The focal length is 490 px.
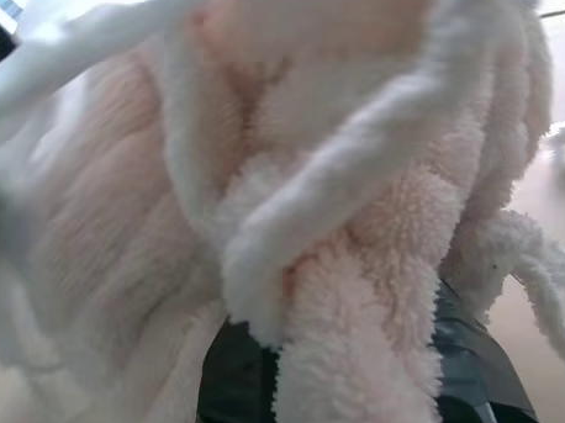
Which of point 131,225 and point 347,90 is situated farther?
point 131,225

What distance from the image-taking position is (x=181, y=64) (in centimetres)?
6.9

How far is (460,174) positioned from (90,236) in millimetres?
66

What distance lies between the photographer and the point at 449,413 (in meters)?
0.057

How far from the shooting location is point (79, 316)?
0.306 ft

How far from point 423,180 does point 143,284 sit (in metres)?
0.054

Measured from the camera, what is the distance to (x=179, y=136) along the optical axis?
69 mm

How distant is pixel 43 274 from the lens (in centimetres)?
9.6

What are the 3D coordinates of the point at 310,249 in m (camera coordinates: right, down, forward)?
(0.003, 0.005, 0.058)

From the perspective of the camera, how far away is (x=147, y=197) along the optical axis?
88mm

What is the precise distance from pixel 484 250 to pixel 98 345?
73 mm

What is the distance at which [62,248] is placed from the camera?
93mm

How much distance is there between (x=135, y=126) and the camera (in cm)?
9.1

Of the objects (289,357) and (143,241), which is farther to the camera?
(143,241)

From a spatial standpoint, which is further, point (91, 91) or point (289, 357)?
point (91, 91)

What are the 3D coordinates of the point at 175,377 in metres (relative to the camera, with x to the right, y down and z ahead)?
(-0.019, 0.029, 0.085)

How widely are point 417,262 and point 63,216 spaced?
0.069 meters

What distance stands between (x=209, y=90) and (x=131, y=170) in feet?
0.093

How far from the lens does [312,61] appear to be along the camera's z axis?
0.068m

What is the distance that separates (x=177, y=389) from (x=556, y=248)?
0.233 feet

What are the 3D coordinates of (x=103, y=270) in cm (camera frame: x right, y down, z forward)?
(-3.4, 1.1, 9.1)
